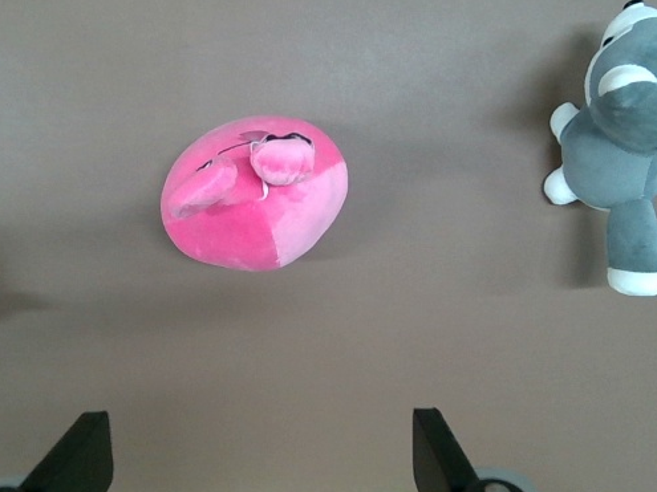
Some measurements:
Q1. Distance of the spot at (439, 444) from the lens? Tell me briefly.
A1. About 13.1 cm from the camera.

Q2. I need the depth offset of the spot at (499, 458) relative to the spot at (520, 65), please. Tell me briefly.
A2. It's 10.0 cm farther away.

Q3. depth of the spot at (162, 73)
Tell me briefly.
A3. Approximately 54.3 cm.

Q4. Along the viewing direction, how far away is the spot at (633, 349)? Tell me briefly.
A4. I'd estimate 64.3 cm.

Q5. Depth to the spot at (175, 20), please. Tell me briefly.
A5. About 53.2 cm from the camera.

Q6. Estimate, in the real 3D scene, the distance from the spot at (520, 65) to the spot at (439, 444). Tell me briefly.
A6. My estimate is 53.0 cm.

Q7. what depth is the spot at (197, 336) at
Tell me briefly.
A7. 60.9 cm or so.

